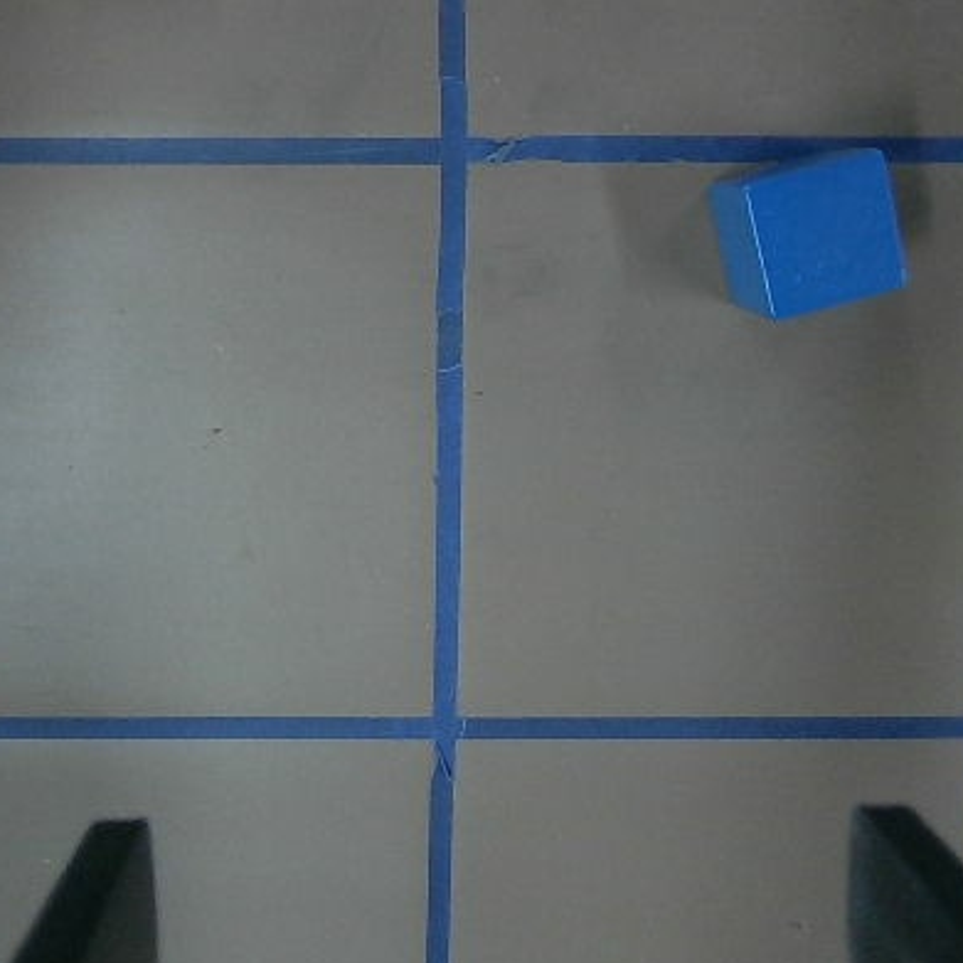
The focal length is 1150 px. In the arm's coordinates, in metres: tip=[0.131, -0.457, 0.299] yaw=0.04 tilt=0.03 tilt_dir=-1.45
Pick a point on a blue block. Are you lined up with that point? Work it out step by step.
Blue block: at (811, 240)
Spot straight below the gripper: (438, 458)
Gap right in the image ≈ 0.128 m
Gap up in the image ≈ 0.083 m
Image right, in the arm's axes = (cos(yaw), sin(yaw)) = (cos(0.04), sin(0.04)) = (0.999, 0.040)
Image up, in the arm's axes = (-sin(yaw), cos(yaw)) = (-0.040, 0.999)
Move = gap right × image right + gap up × image up = 0.128 × (0.999, 0.040) + 0.083 × (-0.040, 0.999) = (0.125, 0.088) m
Target = tip + move = (0.131, -0.457) + (0.125, 0.088) = (0.256, -0.369) m
Length of the move = √(0.125² + 0.088²) = 0.153 m
Lined up (within 0.02 m)? 0.153 ≥ 0.02, so no
